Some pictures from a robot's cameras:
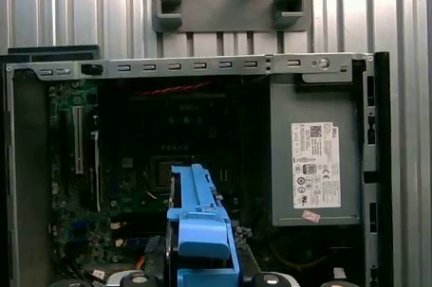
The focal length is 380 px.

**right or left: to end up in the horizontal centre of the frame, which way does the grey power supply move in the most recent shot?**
Left

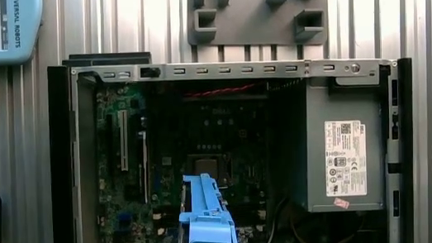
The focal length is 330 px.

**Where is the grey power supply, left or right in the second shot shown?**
Right

